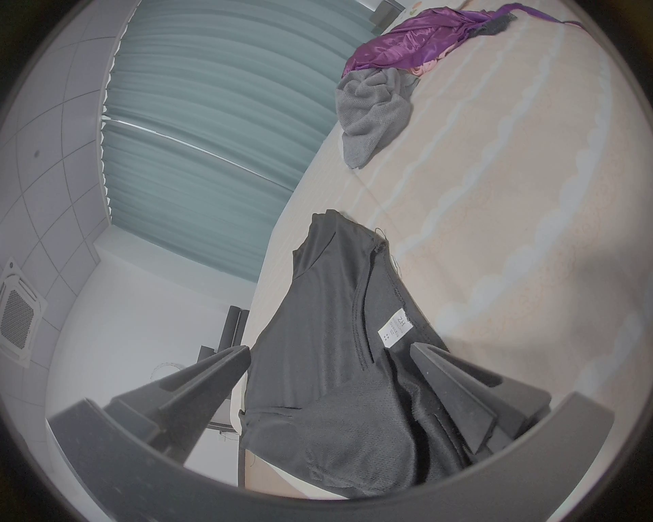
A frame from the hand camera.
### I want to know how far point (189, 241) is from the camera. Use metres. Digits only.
1.954

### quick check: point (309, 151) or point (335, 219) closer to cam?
point (335, 219)

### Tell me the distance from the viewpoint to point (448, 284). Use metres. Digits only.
0.108

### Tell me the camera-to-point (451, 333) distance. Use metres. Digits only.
0.093

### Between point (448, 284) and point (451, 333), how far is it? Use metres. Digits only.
0.034

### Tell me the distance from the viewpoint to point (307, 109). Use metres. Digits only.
1.134

